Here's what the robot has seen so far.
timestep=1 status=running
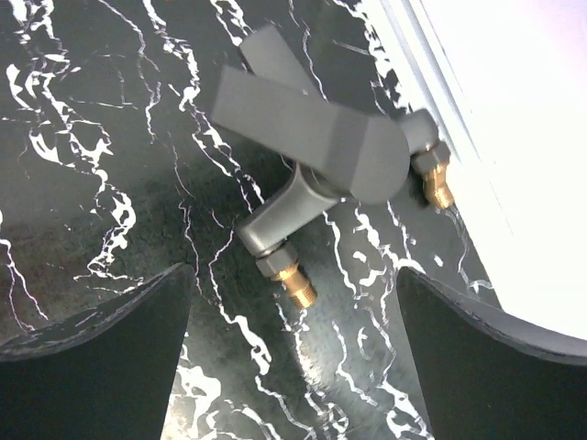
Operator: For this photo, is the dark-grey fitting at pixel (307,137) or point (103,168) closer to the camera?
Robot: The dark-grey fitting at pixel (307,137).
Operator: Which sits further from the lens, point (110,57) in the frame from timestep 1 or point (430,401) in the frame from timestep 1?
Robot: Point (110,57) in the frame from timestep 1.
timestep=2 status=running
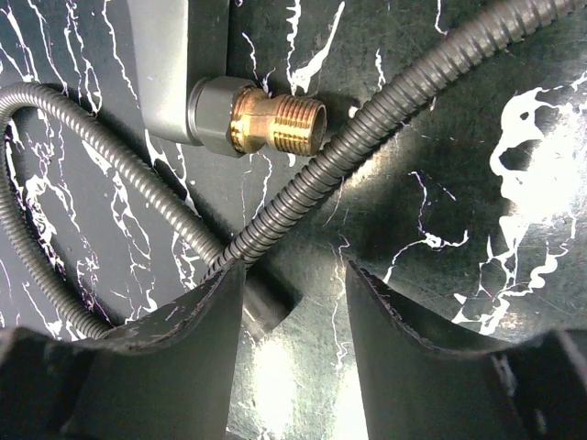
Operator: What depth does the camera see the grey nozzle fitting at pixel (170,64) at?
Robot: 13.2 cm.
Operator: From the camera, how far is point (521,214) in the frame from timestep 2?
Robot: 12.3 cm.
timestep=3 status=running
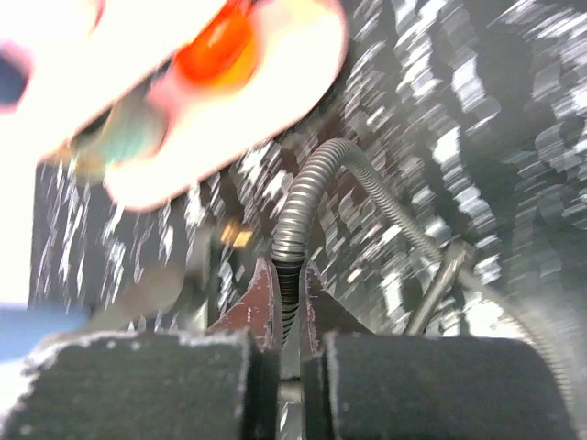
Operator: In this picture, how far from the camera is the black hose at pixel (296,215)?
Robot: 14.4 cm.
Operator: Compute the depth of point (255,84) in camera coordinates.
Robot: 44.0 cm.
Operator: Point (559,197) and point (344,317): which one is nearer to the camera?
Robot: Point (344,317).
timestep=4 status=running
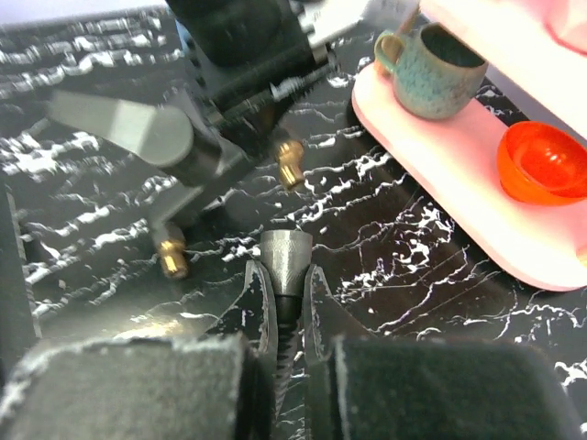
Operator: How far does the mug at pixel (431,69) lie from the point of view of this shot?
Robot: 41.5 cm.
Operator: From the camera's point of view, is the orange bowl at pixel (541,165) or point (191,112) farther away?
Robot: The orange bowl at pixel (541,165).
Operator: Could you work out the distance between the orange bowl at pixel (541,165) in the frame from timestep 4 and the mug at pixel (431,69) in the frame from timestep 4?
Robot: 17.3 cm.
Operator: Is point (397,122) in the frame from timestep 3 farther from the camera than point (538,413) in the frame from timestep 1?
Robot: Yes.
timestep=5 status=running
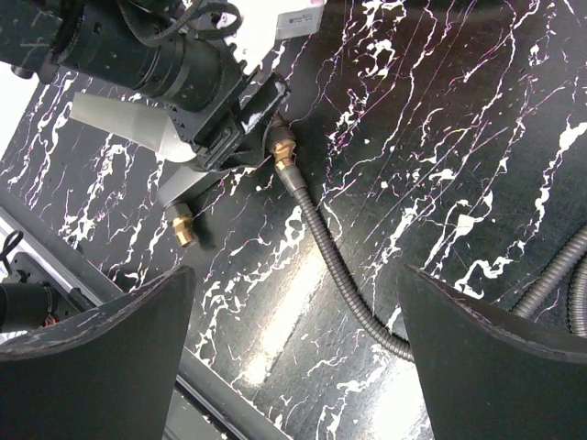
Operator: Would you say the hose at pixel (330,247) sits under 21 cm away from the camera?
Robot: No.
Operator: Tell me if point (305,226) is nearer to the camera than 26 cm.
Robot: No.
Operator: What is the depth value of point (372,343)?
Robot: 32.6 cm.
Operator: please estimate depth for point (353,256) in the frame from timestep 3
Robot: 37.0 cm.
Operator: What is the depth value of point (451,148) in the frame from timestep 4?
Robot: 46.2 cm.
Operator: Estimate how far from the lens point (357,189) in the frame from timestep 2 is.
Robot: 14.7 cm.
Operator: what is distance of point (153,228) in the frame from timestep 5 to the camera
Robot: 44.5 cm.
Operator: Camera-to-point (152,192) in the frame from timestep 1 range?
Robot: 27.8 cm.
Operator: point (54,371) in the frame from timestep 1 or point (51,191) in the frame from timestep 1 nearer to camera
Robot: Point (54,371) in the frame from timestep 1.
